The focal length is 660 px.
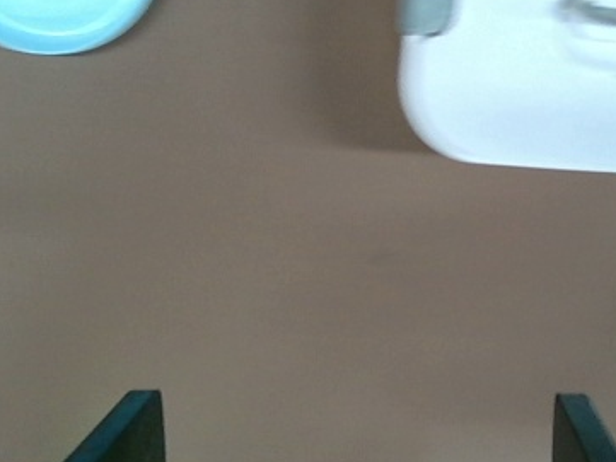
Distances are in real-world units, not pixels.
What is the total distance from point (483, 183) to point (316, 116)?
0.173 metres

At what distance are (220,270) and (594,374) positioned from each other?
1.368 feet

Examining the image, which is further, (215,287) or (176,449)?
(176,449)

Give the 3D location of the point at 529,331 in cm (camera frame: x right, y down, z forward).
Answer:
(23.3, 10.7, 68.1)

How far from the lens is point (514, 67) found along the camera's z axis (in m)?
0.435

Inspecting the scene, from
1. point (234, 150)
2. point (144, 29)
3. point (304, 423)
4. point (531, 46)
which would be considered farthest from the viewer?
point (304, 423)

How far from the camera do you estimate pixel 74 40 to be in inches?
21.91

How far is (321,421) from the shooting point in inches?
27.92

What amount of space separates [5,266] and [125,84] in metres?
0.202

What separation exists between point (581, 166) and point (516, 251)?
198mm

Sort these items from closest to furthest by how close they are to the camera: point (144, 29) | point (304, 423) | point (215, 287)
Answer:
point (144, 29) → point (215, 287) → point (304, 423)

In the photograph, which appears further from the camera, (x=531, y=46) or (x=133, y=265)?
(x=133, y=265)

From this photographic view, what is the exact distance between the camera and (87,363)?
26.58 inches

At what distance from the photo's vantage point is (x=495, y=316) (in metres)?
0.673

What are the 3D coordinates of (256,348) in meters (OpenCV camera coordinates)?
(-0.048, 0.115, 0.677)

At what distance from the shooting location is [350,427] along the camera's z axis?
71.3cm

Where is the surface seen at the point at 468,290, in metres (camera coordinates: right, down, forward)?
(0.163, 0.061, 0.663)

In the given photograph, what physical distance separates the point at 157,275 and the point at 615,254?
45.6cm

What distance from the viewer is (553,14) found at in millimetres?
423

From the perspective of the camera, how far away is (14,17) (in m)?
0.558

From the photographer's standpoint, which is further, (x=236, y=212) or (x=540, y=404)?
(x=540, y=404)

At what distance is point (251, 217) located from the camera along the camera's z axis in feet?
2.065

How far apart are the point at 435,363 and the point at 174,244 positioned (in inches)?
11.42
